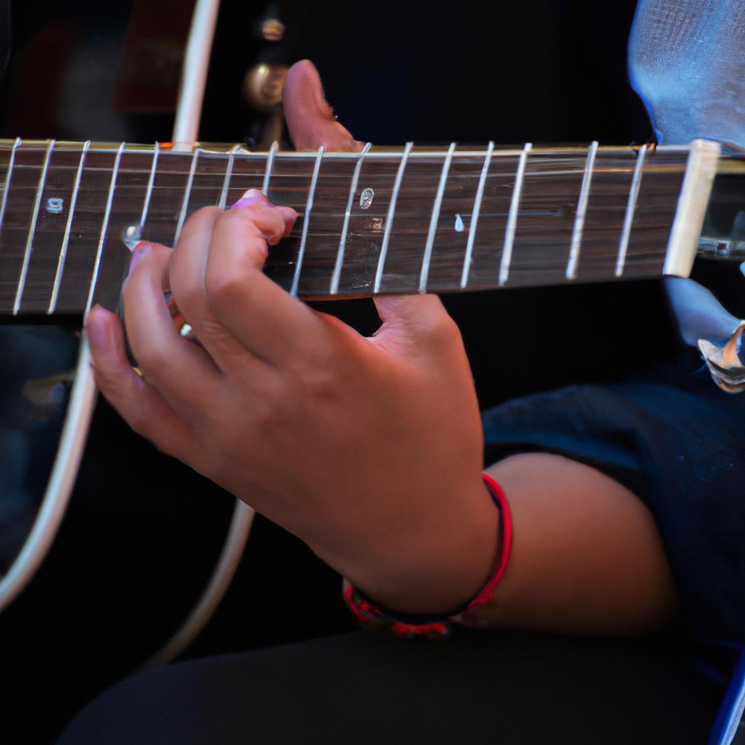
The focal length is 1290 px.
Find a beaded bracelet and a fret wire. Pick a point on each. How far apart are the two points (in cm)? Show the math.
Beaded bracelet: at (436, 623), depth ~ 39.0 cm
Fret wire: at (32, 228), depth ~ 40.9 cm
Difference across the image ~ 17.5 cm
Depth difference = 40.9 - 39.0 = 1.9 cm
Total distance = sqrt(difference across the image**2 + depth difference**2) = sqrt(17.5**2 + 1.9**2) = 17.6 cm
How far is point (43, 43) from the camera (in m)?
0.47
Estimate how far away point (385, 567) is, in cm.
37.5
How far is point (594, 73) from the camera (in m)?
0.48
